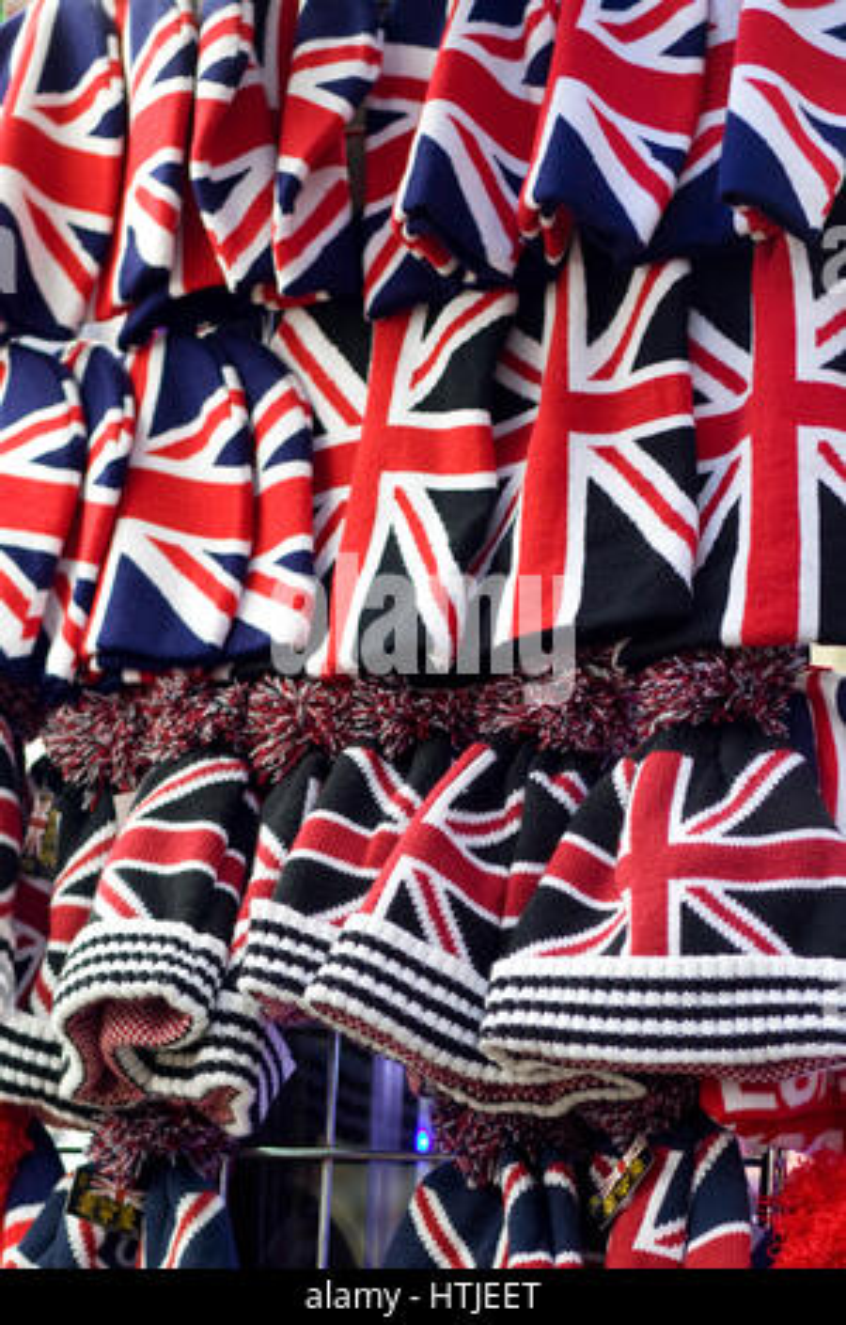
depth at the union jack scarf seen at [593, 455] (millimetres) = 1623
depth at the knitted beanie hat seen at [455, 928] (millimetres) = 1557
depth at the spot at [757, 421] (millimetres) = 1580
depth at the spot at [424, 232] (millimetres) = 1642
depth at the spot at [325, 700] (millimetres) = 1696
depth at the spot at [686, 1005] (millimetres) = 1455
